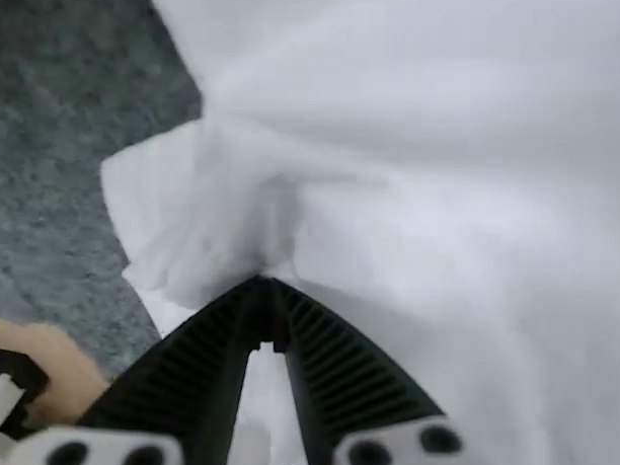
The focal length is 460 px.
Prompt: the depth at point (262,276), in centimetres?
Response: Point (262,276) is at a depth of 13.2 centimetres.

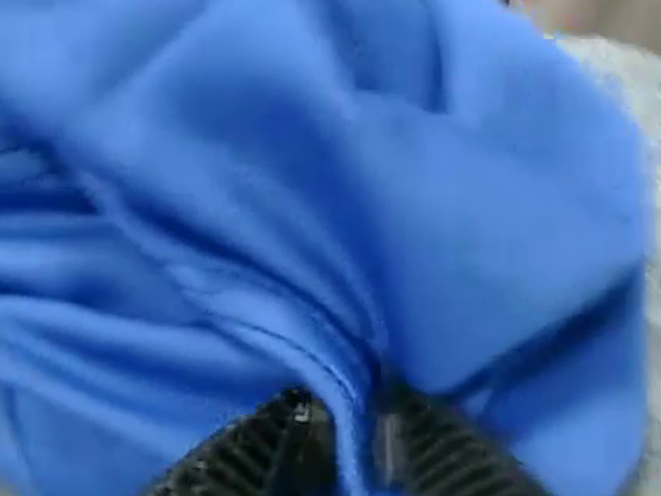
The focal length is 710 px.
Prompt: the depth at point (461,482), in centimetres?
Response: Point (461,482) is at a depth of 9.8 centimetres.

